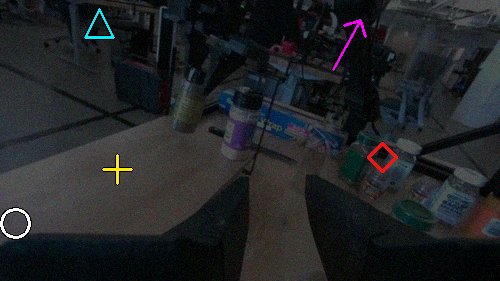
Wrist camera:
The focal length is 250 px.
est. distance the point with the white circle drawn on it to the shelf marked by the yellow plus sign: 11.3 centimeters
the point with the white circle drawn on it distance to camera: 22.4 centimeters
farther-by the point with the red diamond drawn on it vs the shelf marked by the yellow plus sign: 35.9 centimeters
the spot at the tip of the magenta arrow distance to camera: 48.1 centimeters
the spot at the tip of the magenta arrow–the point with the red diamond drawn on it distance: 36.9 centimeters
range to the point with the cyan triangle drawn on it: 308.5 centimeters
